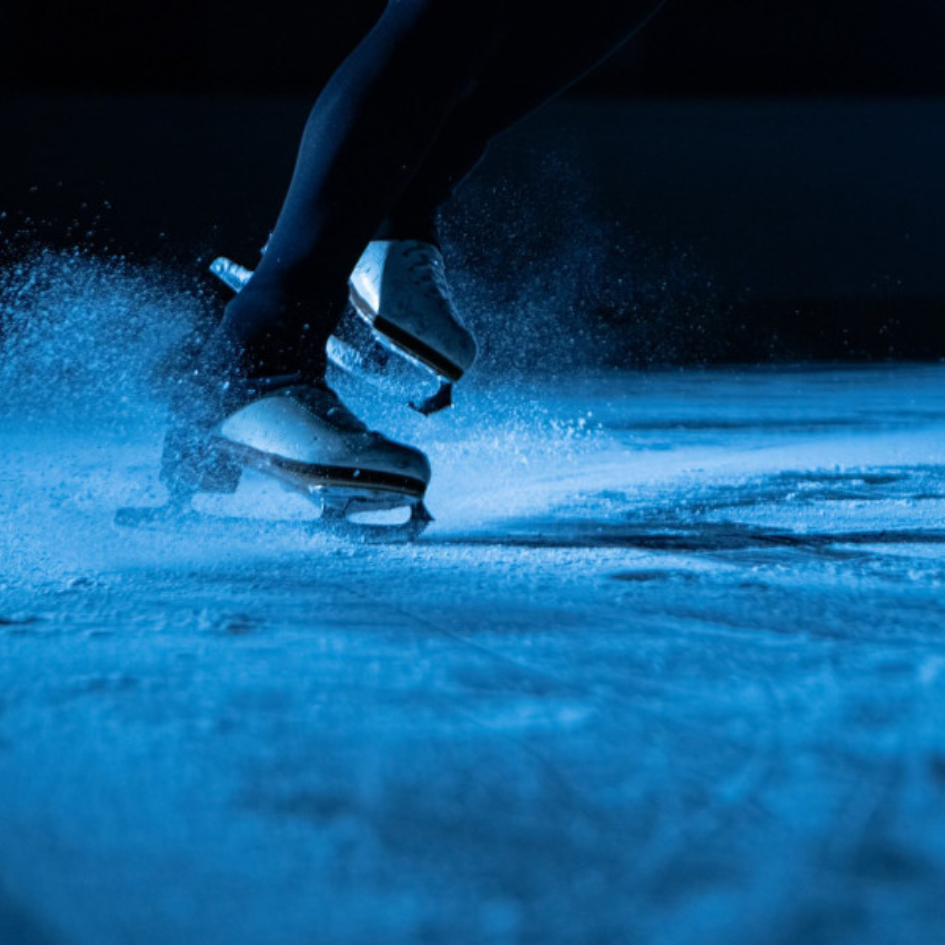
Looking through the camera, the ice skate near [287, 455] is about 186 centimeters away.
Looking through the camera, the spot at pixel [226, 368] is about 192 centimeters away.
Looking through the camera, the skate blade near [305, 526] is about 196 centimeters away.
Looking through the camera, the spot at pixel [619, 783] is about 130 centimeters away.
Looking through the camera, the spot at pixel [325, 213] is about 194 centimeters away.
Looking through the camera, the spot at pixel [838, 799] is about 129 centimeters away.
